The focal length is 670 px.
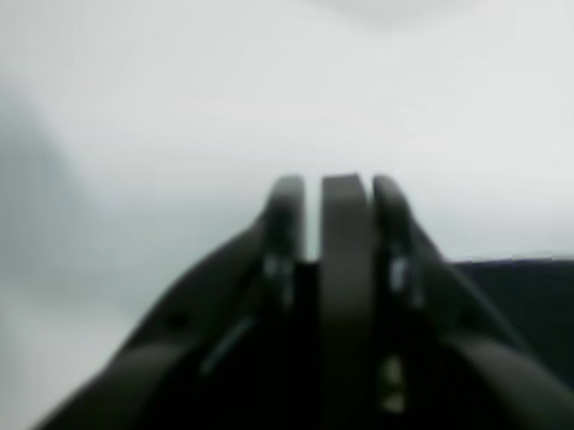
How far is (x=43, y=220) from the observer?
23.2 centimetres

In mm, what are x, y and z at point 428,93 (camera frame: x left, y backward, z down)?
(-50, -235, -43)

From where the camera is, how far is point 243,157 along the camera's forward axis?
0.766 ft

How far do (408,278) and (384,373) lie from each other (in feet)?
0.051

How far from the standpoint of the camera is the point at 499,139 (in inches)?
8.99

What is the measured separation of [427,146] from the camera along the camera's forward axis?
0.230m

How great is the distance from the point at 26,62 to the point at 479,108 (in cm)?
16.2

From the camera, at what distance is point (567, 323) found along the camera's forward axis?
0.196m

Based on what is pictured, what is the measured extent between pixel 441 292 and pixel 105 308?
156 mm

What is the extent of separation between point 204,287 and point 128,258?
0.459ft

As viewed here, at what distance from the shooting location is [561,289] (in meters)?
0.205

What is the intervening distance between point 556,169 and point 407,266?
5.87 inches

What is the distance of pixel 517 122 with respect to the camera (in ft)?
0.754

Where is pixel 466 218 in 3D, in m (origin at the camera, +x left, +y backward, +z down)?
(-0.060, -0.221, 0.001)

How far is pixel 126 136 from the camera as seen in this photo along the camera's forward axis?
0.782ft

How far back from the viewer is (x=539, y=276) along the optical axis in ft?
0.685

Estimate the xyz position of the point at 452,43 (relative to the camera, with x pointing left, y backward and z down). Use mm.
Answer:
(-60, -240, -62)
